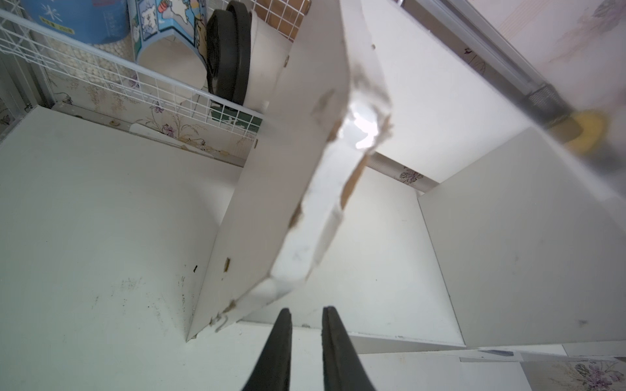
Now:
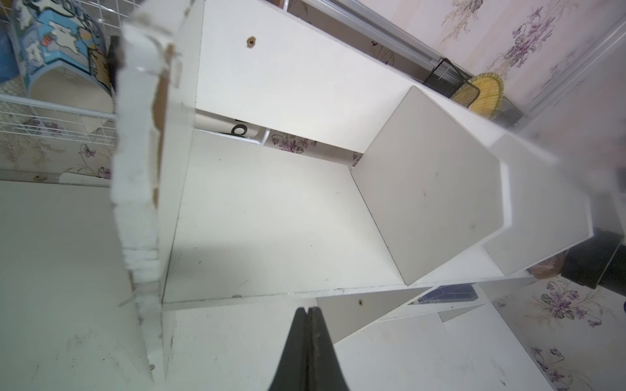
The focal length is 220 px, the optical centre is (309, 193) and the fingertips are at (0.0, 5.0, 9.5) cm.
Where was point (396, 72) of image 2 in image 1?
[517, 109]
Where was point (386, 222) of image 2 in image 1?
[453, 270]
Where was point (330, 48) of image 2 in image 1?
[455, 71]
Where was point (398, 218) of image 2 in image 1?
[471, 271]
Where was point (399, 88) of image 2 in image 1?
[513, 126]
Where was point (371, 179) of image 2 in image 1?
[441, 216]
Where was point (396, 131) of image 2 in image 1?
[492, 172]
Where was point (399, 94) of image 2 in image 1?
[510, 132]
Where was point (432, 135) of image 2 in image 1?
[543, 192]
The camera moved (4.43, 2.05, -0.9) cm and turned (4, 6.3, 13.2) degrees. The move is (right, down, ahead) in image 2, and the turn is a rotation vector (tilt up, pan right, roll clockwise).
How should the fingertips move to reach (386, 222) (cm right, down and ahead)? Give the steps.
In image 1: (453, 270)
Lens distortion: small
Corrected for the turn = (453, 270) rotated by (-4, -6.3, -13.2) degrees = (438, 251)
Parallax in x = 438 - 386 = 52 px
Pixels from centre = 438 - 309 = 129 px
Depth = (focal length × move right - pixels from centre × move ahead) / parallax = (220 × 4.43 - 129 × (-0.9)) / 52 = (974.6 - (-116.1)) / 52 = 1090.7 / 52 = 21.0 cm
Right of the camera ≈ 7.4 cm
Down from the camera ≈ 2.6 cm
Offset = (right, down, depth) - fingertips = (7.4, 2.6, 21.0) - (0.0, 5.0, 9.5) = (7.4, -2.4, 11.5) cm
Between the fingers? no
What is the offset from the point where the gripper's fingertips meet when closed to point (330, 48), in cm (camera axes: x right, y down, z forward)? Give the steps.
In image 1: (455, 71)
Lens distortion: small
Corrected for the turn = (455, 71) rotated by (-4, -6.3, -13.2) degrees = (392, 72)
Parallax in x = 392 - 330 = 62 px
Pixels from centre = 392 - 309 = 83 px
Depth = (focal length × move right - pixels from centre × move ahead) / parallax = (220 × 4.43 - 83 × (-0.9)) / 62 = (974.6 - (-74.7)) / 62 = 1049.3 / 62 = 16.9 cm
Right of the camera ≈ 1.7 cm
Down from the camera ≈ -10.5 cm
Offset = (right, down, depth) - fingertips = (1.7, -10.5, 16.9) - (0.0, 5.0, 9.5) = (1.7, -15.5, 7.4) cm
Between the fingers? no
